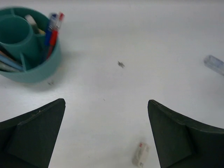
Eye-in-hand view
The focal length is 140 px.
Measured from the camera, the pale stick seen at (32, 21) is 28 cm away.
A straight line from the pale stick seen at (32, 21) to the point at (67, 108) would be 21 cm long.
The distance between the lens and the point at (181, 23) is 50 cm.
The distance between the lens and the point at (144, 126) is 37 cm.
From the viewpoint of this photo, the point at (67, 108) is 34 cm away.
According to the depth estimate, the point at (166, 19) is 49 cm from the camera.
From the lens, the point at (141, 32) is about 45 cm away.
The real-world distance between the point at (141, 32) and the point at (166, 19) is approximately 12 cm.
